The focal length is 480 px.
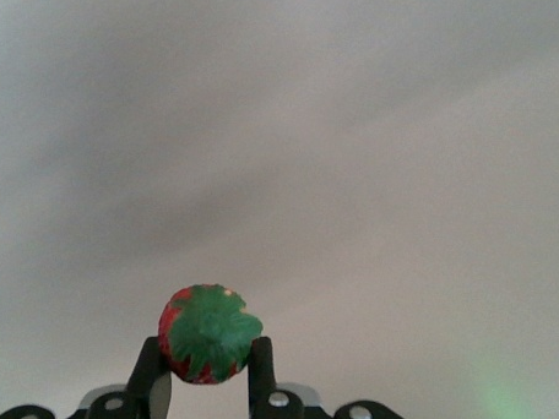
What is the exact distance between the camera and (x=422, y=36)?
23.7 cm

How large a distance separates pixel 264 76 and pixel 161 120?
0.06 meters

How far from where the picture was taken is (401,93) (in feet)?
0.83

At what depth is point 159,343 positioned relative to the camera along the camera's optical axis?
0.15 meters

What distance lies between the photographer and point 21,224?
0.28 metres

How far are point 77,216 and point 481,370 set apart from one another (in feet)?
1.10

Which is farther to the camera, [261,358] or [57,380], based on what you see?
[57,380]

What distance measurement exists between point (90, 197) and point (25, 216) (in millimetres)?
43

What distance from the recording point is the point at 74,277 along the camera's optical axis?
30.5 centimetres

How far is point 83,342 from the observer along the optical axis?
342mm

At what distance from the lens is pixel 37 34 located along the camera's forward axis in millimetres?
214

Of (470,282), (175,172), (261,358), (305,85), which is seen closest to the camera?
(261,358)

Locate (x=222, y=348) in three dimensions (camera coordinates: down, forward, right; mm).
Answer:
(41, 140, -17)

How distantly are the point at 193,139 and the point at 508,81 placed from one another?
17.0 centimetres

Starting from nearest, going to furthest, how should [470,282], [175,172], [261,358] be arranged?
[261,358]
[175,172]
[470,282]

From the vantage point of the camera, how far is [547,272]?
34.4 cm

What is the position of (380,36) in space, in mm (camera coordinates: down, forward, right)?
(-86, 234, 50)

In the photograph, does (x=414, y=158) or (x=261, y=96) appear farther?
(x=414, y=158)

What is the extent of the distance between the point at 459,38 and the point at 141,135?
17.1 centimetres

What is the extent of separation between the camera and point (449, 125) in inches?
10.56

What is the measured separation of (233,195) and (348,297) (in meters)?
0.12

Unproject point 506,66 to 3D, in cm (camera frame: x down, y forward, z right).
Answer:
(-7.4, 25.1, 11.7)

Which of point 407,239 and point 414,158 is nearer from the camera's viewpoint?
point 414,158
